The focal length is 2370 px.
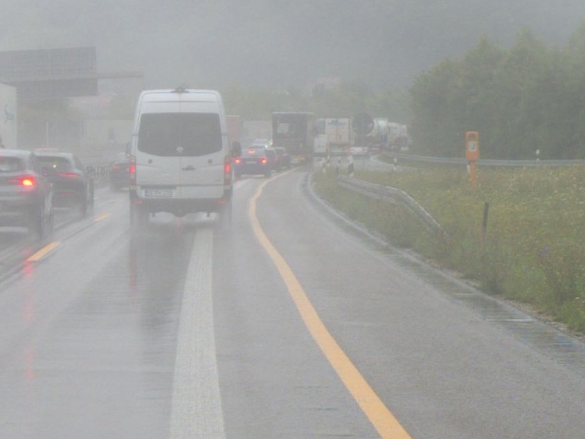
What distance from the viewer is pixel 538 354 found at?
68.1 feet

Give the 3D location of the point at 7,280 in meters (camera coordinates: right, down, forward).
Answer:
(-4.70, 1.00, 38.92)

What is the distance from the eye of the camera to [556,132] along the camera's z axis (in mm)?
20753

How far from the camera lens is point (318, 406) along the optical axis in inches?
820

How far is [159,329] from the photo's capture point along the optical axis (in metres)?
44.1

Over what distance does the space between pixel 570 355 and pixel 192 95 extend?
24199 millimetres

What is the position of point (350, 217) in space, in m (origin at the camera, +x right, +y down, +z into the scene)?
(0.51, -0.01, 20.84)

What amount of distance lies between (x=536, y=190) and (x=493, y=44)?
4.31 ft

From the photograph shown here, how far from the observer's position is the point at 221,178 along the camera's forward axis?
4414 centimetres

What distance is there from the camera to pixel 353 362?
57.4 ft

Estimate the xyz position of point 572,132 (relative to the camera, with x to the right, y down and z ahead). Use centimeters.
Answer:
(243, -75, 2072)

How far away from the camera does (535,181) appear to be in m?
20.7

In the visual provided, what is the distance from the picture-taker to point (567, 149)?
20696mm

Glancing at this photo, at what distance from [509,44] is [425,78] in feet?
2.60

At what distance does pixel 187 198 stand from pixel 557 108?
2373cm

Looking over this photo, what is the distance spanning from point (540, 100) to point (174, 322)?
2398cm

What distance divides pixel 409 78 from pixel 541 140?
1.27 metres

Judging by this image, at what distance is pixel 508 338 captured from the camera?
68.1ft
